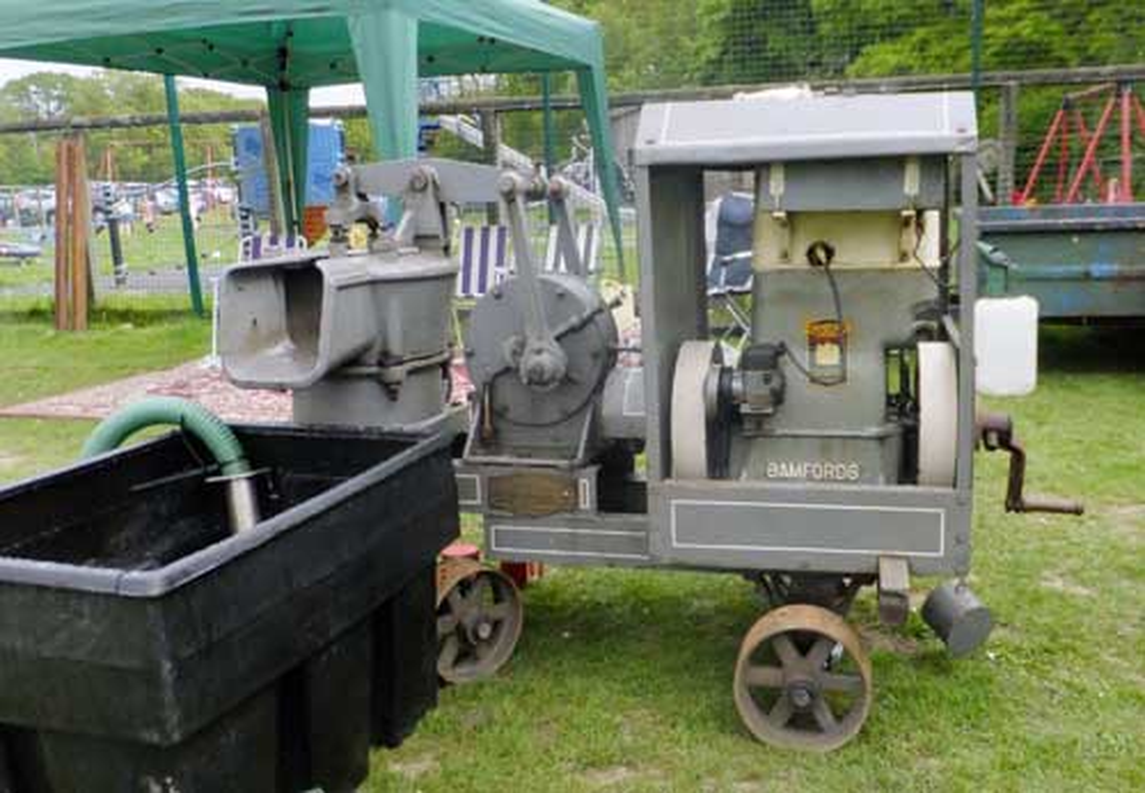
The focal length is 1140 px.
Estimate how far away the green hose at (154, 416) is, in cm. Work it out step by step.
Endpoints: (84, 444), (249, 465)
True size: about 38.0 cm
Size in the image = sqrt((249 - 84)^2 + (465 - 444)^2) = 166 px
Depth = focal length * true size / size in the image = 1140 * 38.0 / 166 = 261.0 cm
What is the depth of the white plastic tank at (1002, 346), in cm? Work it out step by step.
Endpoints: (1006, 296), (1006, 396)
True size: about 37.2 cm
Size in the image = 396 - 296 = 100 px
Depth = focal length * true size / size in the image = 1140 * 37.2 / 100 = 424.1 cm
